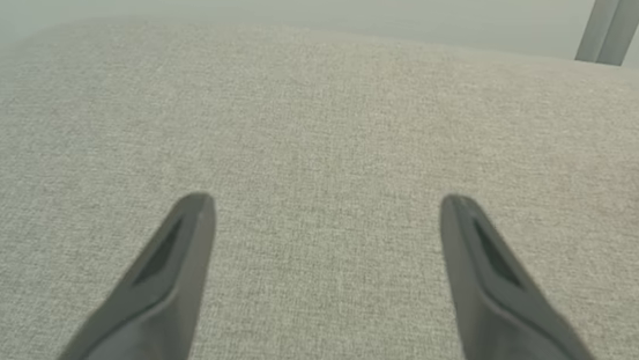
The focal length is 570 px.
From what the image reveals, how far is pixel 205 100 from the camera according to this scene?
0.342 metres

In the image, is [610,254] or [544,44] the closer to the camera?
[610,254]

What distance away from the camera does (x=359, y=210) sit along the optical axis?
269 millimetres

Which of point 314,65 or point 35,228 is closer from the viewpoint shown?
point 35,228

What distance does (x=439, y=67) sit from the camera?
40.8cm

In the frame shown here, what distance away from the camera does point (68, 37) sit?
1.344 feet

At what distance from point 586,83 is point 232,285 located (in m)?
0.310

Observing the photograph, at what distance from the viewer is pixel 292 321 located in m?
0.216

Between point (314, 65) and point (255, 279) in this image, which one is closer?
point (255, 279)

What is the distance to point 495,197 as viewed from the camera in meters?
0.285

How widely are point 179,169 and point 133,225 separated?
0.044 m

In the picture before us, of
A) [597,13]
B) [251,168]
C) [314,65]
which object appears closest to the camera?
[251,168]

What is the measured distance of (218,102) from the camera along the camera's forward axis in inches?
13.42

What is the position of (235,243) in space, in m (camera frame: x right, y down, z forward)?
(-0.036, 0.028, 0.245)

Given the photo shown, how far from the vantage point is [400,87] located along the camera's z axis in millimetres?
377

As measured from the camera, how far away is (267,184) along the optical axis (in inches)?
11.00

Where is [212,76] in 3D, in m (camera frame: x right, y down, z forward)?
(-0.069, -0.067, 0.369)

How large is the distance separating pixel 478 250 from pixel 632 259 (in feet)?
0.660

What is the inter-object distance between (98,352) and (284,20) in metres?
0.728

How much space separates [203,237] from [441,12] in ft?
2.354

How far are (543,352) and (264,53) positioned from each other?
0.352 meters

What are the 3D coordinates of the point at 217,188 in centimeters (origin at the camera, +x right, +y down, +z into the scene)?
(-4.9, 0.4, 27.4)

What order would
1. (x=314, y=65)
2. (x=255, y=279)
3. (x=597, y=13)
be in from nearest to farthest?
(x=255, y=279) < (x=314, y=65) < (x=597, y=13)
